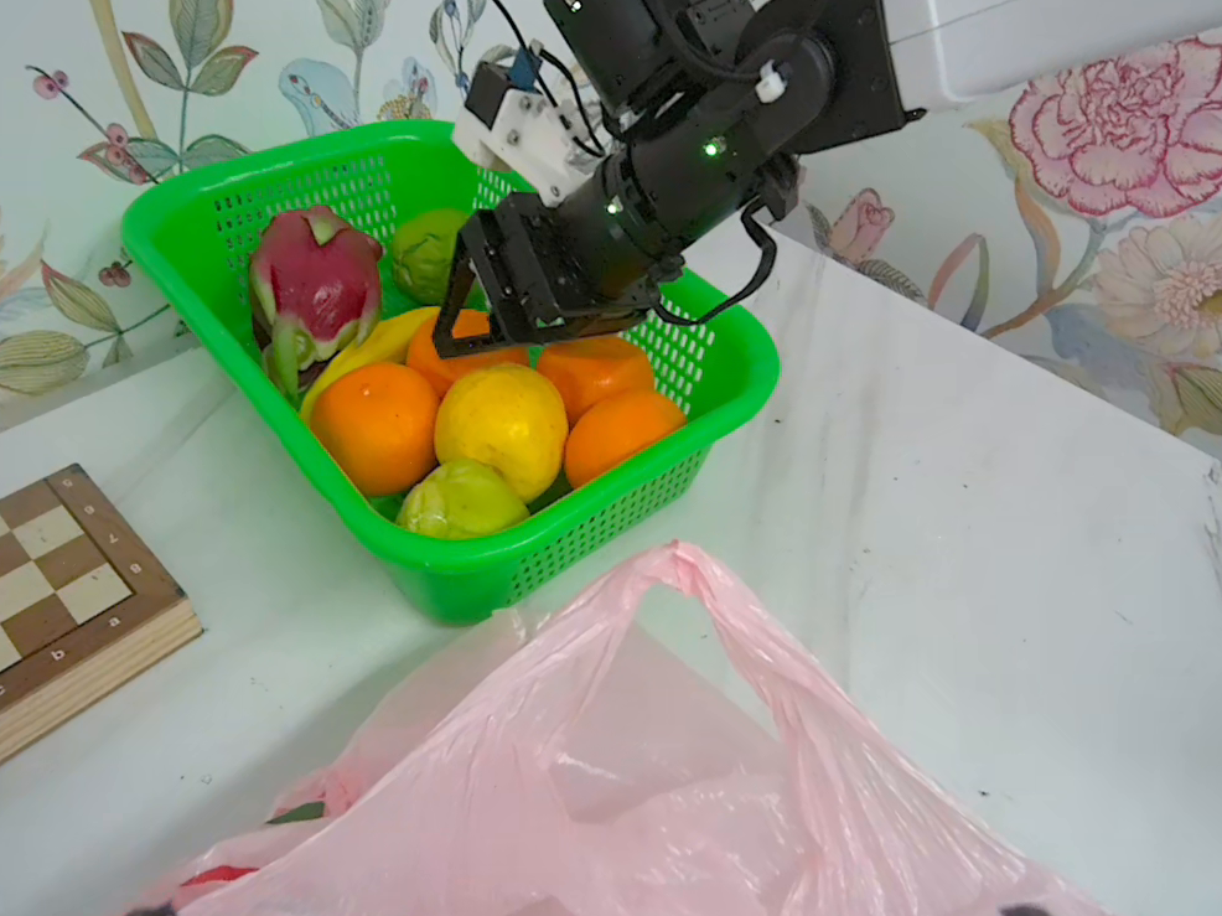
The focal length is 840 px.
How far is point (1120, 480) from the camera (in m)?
0.569
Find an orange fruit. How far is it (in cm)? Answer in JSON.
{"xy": [627, 420], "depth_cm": 45.6}
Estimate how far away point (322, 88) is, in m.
0.630
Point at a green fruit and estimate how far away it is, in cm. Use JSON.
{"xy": [462, 502], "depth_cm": 41.5}
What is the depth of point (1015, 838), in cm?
39.3
